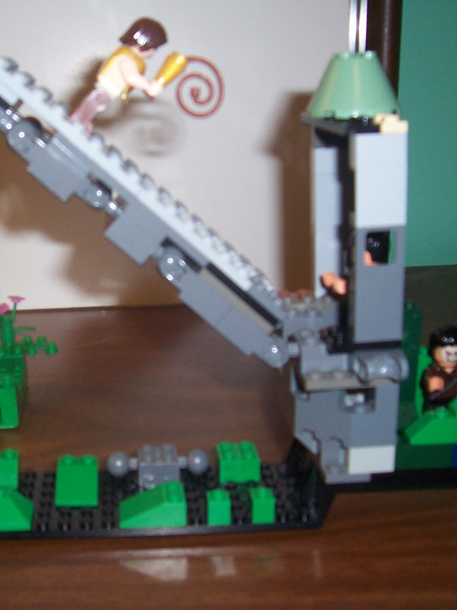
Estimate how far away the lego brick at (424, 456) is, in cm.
29.1
